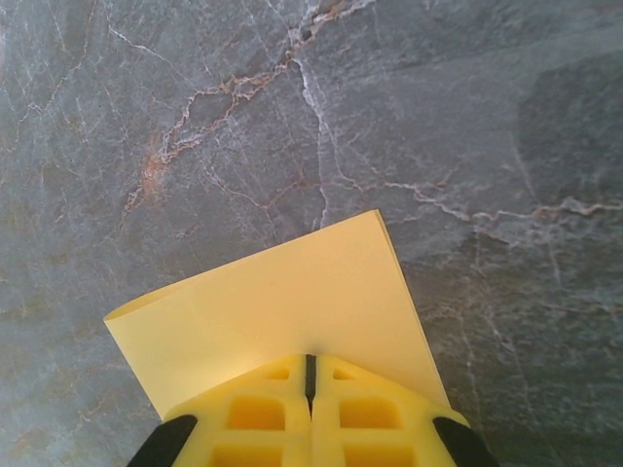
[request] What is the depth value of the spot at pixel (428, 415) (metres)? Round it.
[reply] 0.06 m.
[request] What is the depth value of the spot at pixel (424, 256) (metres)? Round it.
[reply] 0.07 m.
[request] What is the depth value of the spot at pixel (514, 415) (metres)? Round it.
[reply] 0.07 m.
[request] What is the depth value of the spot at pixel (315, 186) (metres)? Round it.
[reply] 0.08 m.
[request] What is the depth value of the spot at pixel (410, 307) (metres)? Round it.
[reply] 0.08 m.
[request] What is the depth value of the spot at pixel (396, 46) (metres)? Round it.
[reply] 0.07 m.
